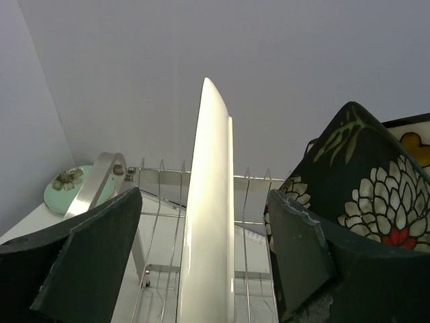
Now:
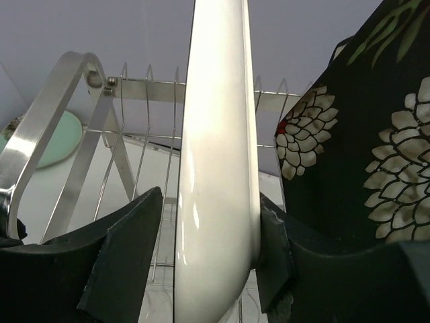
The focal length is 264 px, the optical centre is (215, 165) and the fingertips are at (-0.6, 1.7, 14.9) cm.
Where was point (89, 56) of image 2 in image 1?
[118, 155]
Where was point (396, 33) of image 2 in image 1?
[342, 144]
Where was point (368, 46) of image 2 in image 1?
[326, 150]
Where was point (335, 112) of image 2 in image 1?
[308, 197]
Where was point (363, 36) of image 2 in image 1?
[321, 143]
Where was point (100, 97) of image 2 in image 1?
[122, 183]
